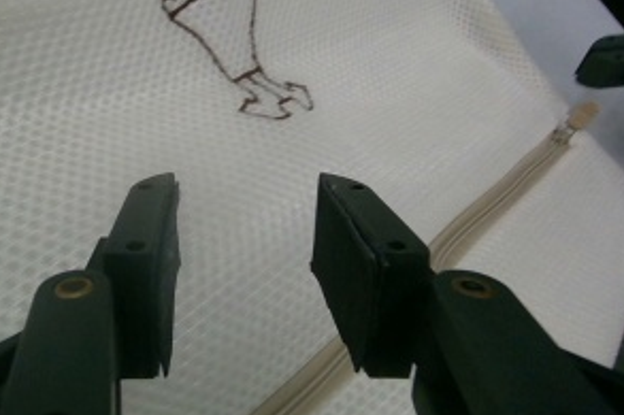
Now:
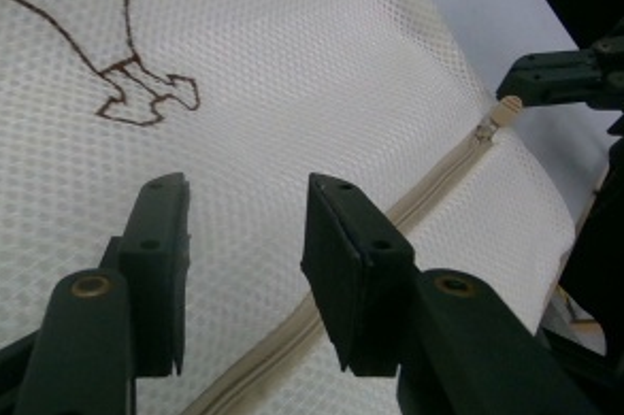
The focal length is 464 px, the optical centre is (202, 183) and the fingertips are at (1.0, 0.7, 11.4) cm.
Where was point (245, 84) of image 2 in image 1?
[346, 90]
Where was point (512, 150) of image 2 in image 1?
[590, 152]
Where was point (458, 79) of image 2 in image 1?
[533, 88]
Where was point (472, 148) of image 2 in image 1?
[550, 149]
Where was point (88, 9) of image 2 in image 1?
[226, 29]
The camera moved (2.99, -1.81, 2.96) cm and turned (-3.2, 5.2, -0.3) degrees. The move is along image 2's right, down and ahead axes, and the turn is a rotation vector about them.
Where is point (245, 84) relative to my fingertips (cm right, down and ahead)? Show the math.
In image 1: (346, 90)
Lens distortion: small
Corrected for the turn = (346, 90) rotated by (3.2, -5.2, 0.3) degrees = (303, 66)
Shift in x = 303 - 245 = 58 px
Pixels from centre = 303 - 202 = 101 px
Depth = (focal length · move right - pixels from centre · move ahead) / shift = (464 · 2.99 - 101 · 2.96) / 58 = (1387.36 - 298.96) / 58 = 1088.4 / 58 = 18.8 cm
Right of the camera = (x - centre x) · depth / focal length = (245 - 202) · 18.8 / 464 = 1.7 cm
Down from the camera = (y - centre y) · depth / focal length = (84 - 183) · 18.8 / 464 = -4.0 cm
From the fingertips = (right, down, depth) - fingertips = (1.7, -4.0, 18.8) - (1.0, 0.7, 11.4) = (0.7, -4.7, 7.4) cm
Is that point where the fingertips would close? no
